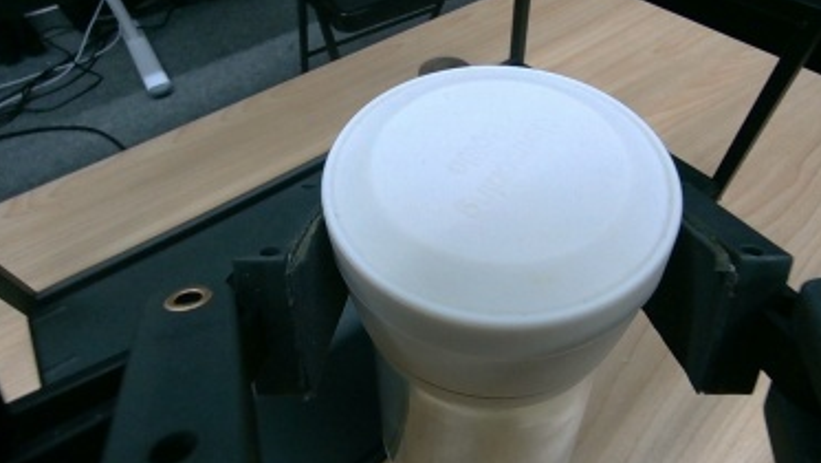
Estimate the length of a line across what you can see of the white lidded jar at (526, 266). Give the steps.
Actual span ≈ 4.9 cm
Edge pixels: (340, 266), (665, 266)
Span in pixels = 665 - 340 = 325 px
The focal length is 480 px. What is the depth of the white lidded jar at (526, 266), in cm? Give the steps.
Distance = focal length · actual span / span in pixels = 480 · 4.9 / 325 = 7.2 cm
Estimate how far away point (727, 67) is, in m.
0.408
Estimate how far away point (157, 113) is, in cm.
170.4
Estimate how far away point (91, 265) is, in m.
0.264
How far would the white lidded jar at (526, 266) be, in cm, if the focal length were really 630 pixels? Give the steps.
Distance = focal length · actual span / span in pixels = 630 · 4.9 / 325 = 9.5 cm
